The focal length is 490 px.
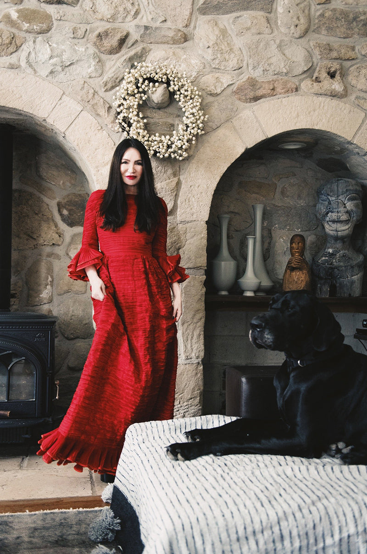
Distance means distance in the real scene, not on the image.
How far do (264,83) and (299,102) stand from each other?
217mm

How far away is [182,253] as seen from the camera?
2629 mm

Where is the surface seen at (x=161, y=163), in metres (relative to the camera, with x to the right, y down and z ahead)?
(-0.12, -0.60, 2.59)

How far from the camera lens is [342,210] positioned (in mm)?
2945

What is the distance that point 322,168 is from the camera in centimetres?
324

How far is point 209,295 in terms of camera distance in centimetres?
273

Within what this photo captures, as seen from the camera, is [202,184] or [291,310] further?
[202,184]

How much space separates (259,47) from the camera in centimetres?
270

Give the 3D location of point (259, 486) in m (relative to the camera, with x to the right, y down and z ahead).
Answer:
(0.16, 0.45, 1.06)

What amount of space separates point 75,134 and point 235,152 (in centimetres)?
85

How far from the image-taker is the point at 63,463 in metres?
1.92

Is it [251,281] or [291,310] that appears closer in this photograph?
[291,310]

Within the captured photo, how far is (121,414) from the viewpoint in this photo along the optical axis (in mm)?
1987

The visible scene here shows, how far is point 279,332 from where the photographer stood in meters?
1.34

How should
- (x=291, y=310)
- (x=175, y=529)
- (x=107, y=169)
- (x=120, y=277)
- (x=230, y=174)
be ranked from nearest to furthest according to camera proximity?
1. (x=175, y=529)
2. (x=291, y=310)
3. (x=120, y=277)
4. (x=107, y=169)
5. (x=230, y=174)

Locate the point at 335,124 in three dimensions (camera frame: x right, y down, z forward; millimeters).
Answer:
(849, -853, 2752)

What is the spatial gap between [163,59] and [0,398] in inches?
74.9

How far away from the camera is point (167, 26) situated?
2.61 m

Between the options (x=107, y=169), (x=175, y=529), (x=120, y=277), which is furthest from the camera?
(x=107, y=169)

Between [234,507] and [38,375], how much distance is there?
1564 millimetres

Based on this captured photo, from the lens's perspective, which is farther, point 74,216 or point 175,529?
point 74,216

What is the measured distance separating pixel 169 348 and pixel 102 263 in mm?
467

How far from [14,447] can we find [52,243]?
3.71 ft
